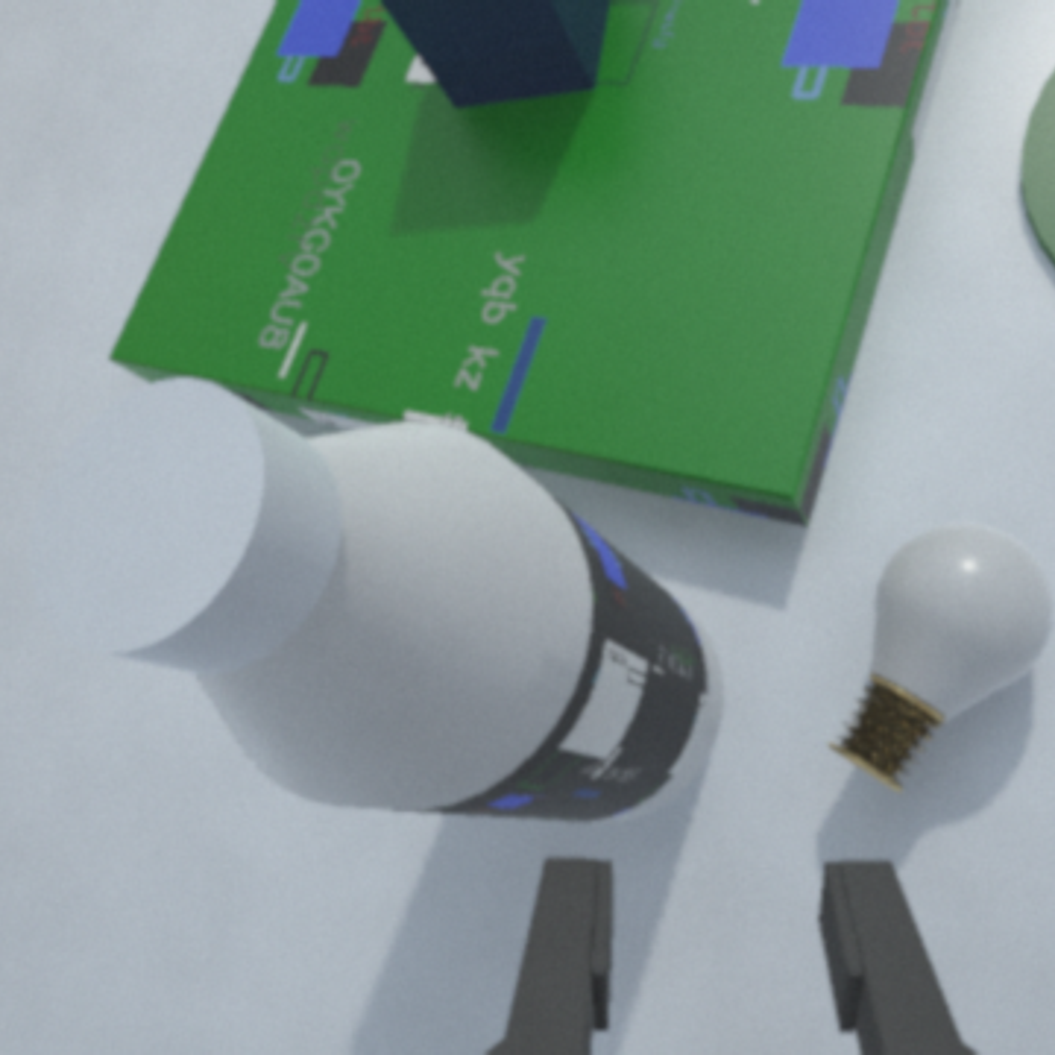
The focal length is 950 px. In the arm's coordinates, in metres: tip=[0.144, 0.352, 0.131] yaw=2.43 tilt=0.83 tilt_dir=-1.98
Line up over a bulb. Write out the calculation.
Bulb: pixel (945, 640)
Going straight down, the gripper lands at: (789, 876)
Gap right in the image ≈ 0.036 m
Gap up in the image ≈ 0.041 m
Image right, in the arm's axes = (cos(yaw), sin(yaw)) = (cos(2.43), sin(2.43)) = (-0.757, 0.653)
Image up, in the arm's axes = (-sin(yaw), cos(yaw)) = (-0.653, -0.757)
Move = gap right × image right + gap up × image up = 0.036 × (-0.757, 0.653) + 0.041 × (-0.653, -0.757) = (-0.054, -0.008) m
Target = tip + move = (0.144, 0.352) + (-0.054, -0.008) = (0.090, 0.344) m
Distance to move = √((-0.054)² + (-0.008)²) = 0.055 m
Already lined up (within 0.02 m)? 0.055 ≥ 0.02, so no
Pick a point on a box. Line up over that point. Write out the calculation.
Box: pixel (558, 241)
Going straight down, the gripper lands at: (789, 876)
Gap right in the image ≈ -0.049 m
Gap up in the image ≈ 0.152 m
Image right, in the arm's axes = (cos(yaw), sin(yaw)) = (cos(2.43), sin(2.43)) = (-0.757, 0.653)
Image up, in the arm's axes = (-sin(yaw), cos(yaw)) = (-0.653, -0.757)
Move = gap right × image right + gap up × image up = -0.049 × (-0.757, 0.653) + 0.152 × (-0.653, -0.757) = (-0.062, -0.147) m
Target = tip + move = (0.144, 0.352) + (-0.062, -0.147) = (0.082, 0.205) m
Distance to move = √((-0.062)² + (-0.147)²) = 0.160 m
Already lined up (within 0.02 m)? 0.160 ≥ 0.02, so no
